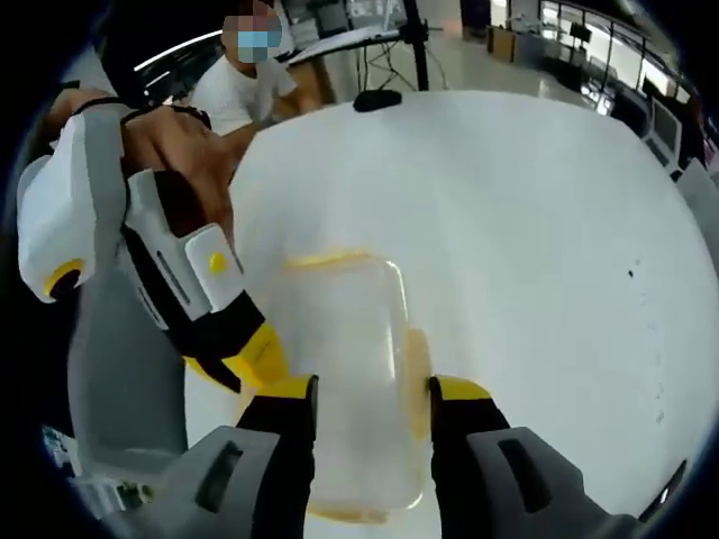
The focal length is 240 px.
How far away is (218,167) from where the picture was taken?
9.6 cm

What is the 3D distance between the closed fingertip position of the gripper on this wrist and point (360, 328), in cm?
8.1

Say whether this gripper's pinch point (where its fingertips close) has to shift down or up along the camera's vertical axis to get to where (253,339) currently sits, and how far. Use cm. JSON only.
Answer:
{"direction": "up", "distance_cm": 2.6}

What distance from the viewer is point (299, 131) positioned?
1.328 feet

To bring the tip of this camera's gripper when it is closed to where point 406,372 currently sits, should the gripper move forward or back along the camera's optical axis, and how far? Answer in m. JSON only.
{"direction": "forward", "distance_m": 0.054}

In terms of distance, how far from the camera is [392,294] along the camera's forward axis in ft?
0.703

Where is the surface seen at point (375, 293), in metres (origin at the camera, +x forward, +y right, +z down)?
(0.218, 0.006, 0.018)

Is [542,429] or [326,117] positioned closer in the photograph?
[542,429]

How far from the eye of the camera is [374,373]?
0.186 m

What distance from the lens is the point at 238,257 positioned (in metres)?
0.276

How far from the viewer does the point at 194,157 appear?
8.0 cm

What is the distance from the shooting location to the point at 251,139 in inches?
21.32

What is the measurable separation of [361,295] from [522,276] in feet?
0.517

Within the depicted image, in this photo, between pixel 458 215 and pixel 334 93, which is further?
pixel 334 93

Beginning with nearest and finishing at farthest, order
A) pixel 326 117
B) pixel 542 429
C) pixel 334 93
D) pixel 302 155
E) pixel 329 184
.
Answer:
pixel 542 429 → pixel 329 184 → pixel 302 155 → pixel 326 117 → pixel 334 93

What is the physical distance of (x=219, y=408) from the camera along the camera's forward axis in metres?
0.191

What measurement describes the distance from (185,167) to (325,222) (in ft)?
0.642

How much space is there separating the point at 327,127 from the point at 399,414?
1.515 ft

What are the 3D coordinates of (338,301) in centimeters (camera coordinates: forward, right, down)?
(22.2, -2.8, 2.6)

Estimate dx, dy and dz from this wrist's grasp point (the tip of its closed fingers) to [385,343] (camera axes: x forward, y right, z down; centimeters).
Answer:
(6.8, 0.3, 0.3)

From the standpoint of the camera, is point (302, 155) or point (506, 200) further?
point (302, 155)

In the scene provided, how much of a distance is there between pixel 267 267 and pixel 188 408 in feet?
0.701

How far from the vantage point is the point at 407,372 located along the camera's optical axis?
181 millimetres

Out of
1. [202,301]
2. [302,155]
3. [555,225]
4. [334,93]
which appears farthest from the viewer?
[334,93]

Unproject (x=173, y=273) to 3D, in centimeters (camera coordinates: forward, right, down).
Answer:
(6.9, -7.5, 0.0)

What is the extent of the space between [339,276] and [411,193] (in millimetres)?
129

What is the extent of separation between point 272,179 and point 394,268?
260mm
